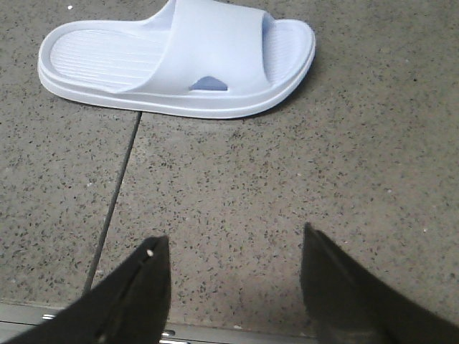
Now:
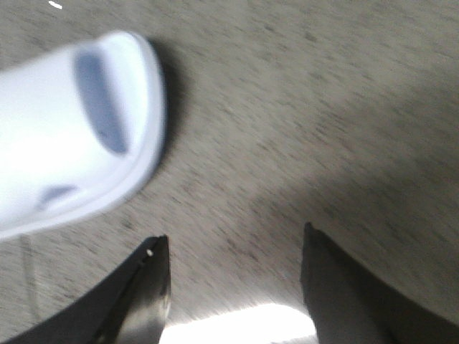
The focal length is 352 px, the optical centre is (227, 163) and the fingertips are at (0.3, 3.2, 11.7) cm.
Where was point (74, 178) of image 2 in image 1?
[231, 79]
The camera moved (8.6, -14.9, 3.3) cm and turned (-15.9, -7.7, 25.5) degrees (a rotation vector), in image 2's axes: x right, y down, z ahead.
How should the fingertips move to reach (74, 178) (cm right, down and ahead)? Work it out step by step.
Same point in image 1: (231, 79)
Lens distortion: small
Corrected for the turn = (231, 79) rotated by (15.9, 7.7, -25.5) degrees = (216, -35)
Shift in y = -35 - 178 = -213 px
Pixels from centre = -35 - 163 = -198 px
Depth = (focal length × move down - pixels from centre × move ahead) / shift = (352 × (-14.9) - (-198) × 3.3) / (-213) = (-5244.8 - (-653.4)) / (-213) = -4591.4 / (-213) = 21.6 cm
Right of the camera = (x - centre x) × depth / focal length = (74 - 227) × 21.6 / 352 = -9.4 cm
Down from the camera = (y - centre y) × depth / focal length = (178 - 163) × 21.6 / 352 = 0.9 cm
From the fingertips = (right, down, depth) - fingertips = (-9.4, 0.9, 21.6) - (0.3, 3.2, 11.7) = (-9.7, -2.3, 9.9) cm
Would closing now pinch that exact spot? no
